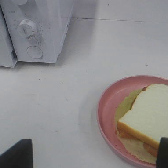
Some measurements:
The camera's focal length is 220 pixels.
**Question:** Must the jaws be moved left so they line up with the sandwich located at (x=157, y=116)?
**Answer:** no

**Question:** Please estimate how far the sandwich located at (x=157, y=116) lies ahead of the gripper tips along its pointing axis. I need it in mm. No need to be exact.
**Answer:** about 243 millimeters

